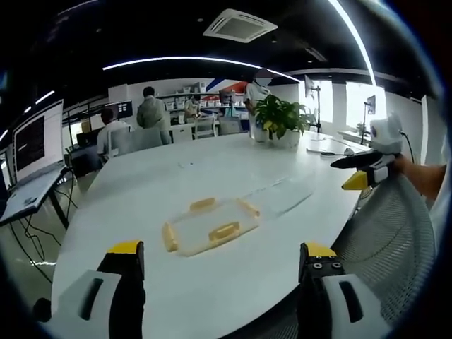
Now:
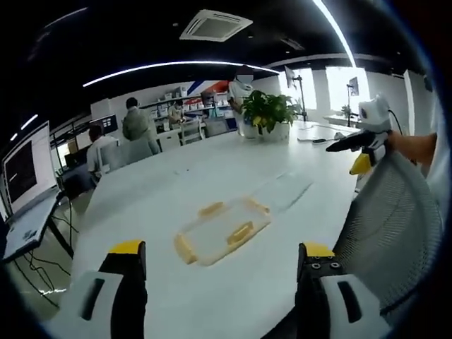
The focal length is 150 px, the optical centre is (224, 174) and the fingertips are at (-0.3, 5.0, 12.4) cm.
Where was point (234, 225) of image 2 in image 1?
[220, 223]
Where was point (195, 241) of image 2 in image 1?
[180, 232]
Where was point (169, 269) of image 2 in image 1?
[151, 254]
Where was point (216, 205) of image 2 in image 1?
[207, 201]
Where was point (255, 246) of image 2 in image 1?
[239, 246]
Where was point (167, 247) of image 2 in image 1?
[153, 233]
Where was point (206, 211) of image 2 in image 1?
[197, 205]
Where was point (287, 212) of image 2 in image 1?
[279, 219]
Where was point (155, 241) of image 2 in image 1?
[145, 227]
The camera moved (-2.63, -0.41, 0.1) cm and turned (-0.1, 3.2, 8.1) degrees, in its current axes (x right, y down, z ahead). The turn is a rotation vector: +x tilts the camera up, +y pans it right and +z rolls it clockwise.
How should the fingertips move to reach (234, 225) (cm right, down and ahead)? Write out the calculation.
Same point in image 1: (220, 223)
Lens distortion: too large to triangulate
Estimated depth ≈ 29.6 cm
Right of the camera ≈ 2.1 cm
Down from the camera ≈ 10.5 cm
Offset = (right, down, depth) - fingertips = (2.1, 10.5, 29.6) - (-0.3, 5.0, 12.4) = (2.4, 5.5, 17.2) cm
Between the fingers? no
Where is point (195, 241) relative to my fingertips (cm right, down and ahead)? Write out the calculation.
Same point in image 1: (180, 232)
Lens distortion: too large to triangulate
Estimated depth ≈ 26.9 cm
Right of the camera ≈ -5.6 cm
Down from the camera ≈ 13.2 cm
Offset = (right, down, depth) - fingertips = (-5.6, 13.2, 26.9) - (-0.3, 5.0, 12.4) = (-5.3, 8.2, 14.5) cm
Between the fingers? no
